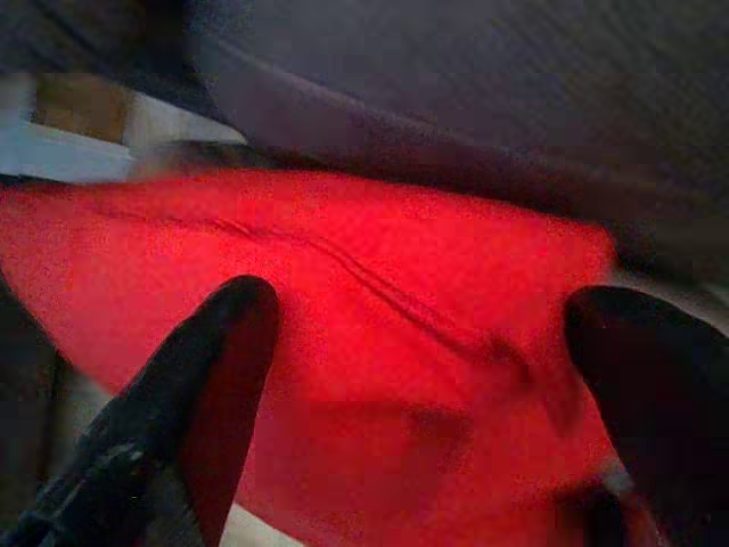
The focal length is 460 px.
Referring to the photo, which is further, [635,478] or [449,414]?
[449,414]

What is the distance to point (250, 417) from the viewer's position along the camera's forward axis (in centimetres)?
8.6

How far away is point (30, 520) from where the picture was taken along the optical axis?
0.051 metres

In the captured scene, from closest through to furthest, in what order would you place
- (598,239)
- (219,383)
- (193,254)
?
(219,383), (598,239), (193,254)

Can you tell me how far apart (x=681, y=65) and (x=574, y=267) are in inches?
1.60

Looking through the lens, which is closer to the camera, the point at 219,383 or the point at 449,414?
the point at 219,383

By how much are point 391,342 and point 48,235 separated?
4.86 inches

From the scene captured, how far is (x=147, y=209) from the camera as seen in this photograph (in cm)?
13.6

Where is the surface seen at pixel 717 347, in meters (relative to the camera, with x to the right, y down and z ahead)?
(0.053, 0.012, 0.068)

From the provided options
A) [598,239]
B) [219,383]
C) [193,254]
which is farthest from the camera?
[193,254]

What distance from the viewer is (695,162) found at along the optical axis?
9.9 centimetres

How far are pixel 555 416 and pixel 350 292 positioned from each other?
55 mm

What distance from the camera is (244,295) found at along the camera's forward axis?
88 mm

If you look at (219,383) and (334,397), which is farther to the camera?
(334,397)

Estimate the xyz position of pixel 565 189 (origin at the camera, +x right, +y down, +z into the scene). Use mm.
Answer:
(52, -20, 119)

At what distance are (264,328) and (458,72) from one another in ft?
0.230

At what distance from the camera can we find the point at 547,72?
91mm

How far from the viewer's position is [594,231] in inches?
3.90

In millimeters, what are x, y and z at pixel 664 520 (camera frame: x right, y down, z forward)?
(46, 39, 70)

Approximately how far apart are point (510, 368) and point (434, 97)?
6.7cm

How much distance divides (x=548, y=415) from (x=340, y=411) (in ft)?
0.157

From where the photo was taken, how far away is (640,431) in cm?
7.7

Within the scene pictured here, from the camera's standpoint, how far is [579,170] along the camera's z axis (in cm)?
11.1
